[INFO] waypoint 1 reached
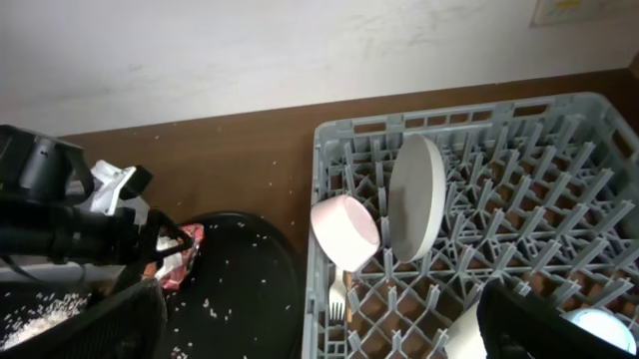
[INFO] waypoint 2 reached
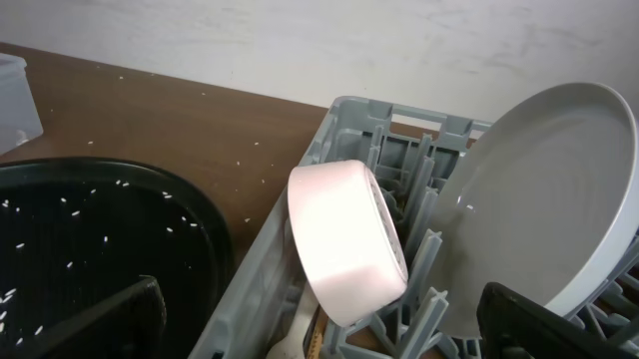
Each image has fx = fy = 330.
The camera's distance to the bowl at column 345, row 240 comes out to 0.193 m.
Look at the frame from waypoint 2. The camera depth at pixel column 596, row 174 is 0.158 m.
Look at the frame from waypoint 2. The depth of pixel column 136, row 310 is 0.082 m.
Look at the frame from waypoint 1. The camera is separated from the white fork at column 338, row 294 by 0.493 m.
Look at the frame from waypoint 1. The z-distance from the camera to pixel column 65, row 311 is 0.586 m.
